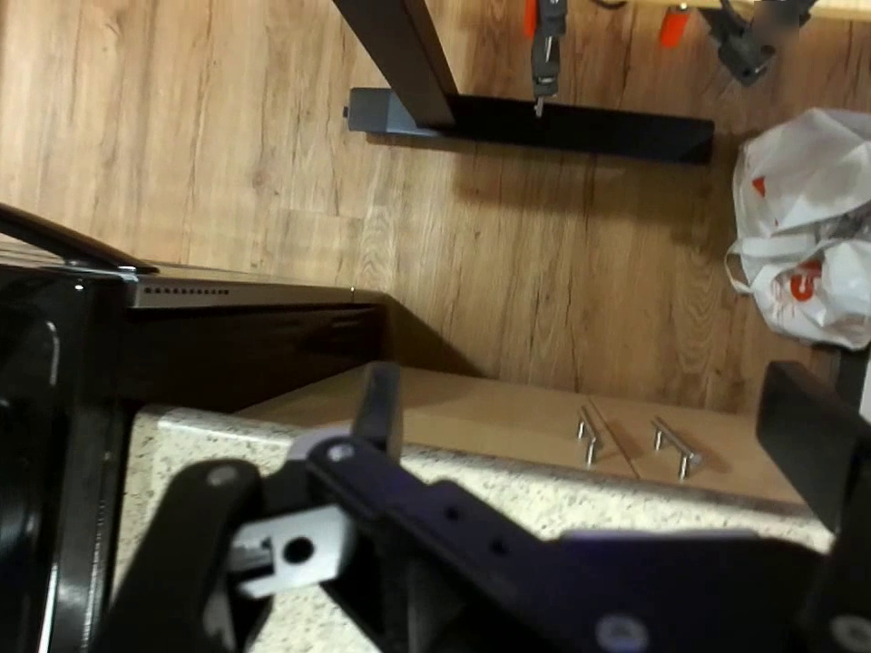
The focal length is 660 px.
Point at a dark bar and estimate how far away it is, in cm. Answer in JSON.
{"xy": [629, 134], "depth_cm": 126.0}
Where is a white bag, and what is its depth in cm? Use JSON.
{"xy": [839, 273], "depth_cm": 96.4}
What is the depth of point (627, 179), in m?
1.31
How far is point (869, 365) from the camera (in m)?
1.20
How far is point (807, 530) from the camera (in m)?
0.44
